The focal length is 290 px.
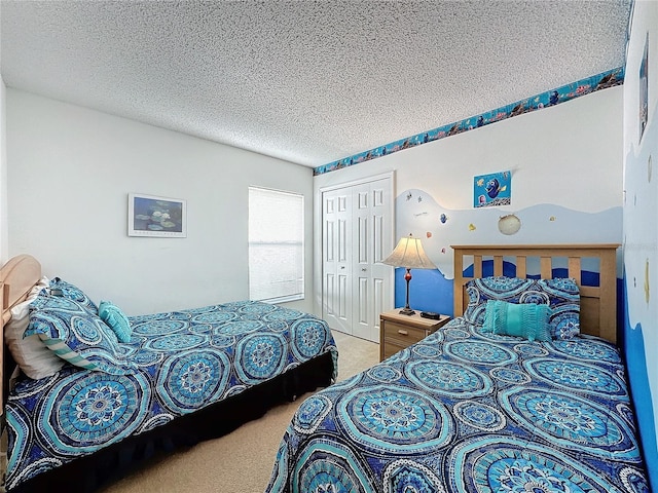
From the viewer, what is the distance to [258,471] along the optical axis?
5.27 ft

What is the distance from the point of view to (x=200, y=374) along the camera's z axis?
1.79 meters

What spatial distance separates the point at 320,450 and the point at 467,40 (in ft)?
7.17

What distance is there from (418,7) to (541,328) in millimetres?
1970

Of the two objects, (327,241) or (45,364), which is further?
(327,241)

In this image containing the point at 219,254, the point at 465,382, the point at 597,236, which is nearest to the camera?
the point at 465,382

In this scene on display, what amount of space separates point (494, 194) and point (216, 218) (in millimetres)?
2889

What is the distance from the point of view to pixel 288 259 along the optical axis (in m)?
4.11

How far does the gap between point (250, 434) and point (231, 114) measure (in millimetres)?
2581

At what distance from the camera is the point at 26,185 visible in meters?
2.27

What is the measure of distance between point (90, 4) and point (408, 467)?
2.39 meters

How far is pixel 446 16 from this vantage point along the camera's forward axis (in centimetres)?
151

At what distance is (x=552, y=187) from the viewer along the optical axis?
7.59ft

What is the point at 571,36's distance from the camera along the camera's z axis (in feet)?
5.46

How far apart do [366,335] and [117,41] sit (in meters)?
3.55

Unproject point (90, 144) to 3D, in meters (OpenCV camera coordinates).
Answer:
(-2.10, -0.90, 2.55)

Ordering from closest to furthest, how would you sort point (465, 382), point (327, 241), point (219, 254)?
point (465, 382)
point (219, 254)
point (327, 241)

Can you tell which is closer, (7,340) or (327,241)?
(7,340)

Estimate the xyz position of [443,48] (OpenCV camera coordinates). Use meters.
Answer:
(0.70, -1.20, 1.76)

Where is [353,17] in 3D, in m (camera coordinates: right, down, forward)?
(0.13, -1.20, 1.52)

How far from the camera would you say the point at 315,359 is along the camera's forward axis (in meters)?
2.42

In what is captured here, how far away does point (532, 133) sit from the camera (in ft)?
7.88

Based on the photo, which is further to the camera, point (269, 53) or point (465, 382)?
point (269, 53)
